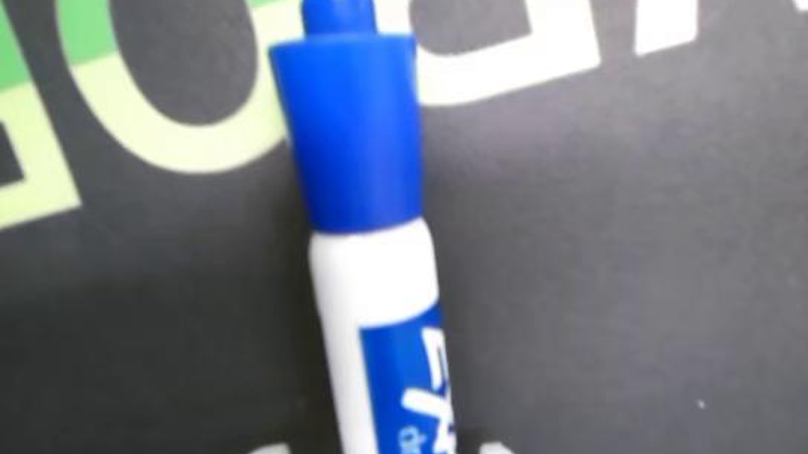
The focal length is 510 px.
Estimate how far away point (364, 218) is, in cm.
6.2
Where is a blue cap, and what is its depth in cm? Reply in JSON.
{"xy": [348, 76], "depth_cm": 5.7}
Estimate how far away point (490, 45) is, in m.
0.073
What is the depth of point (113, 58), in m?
0.077
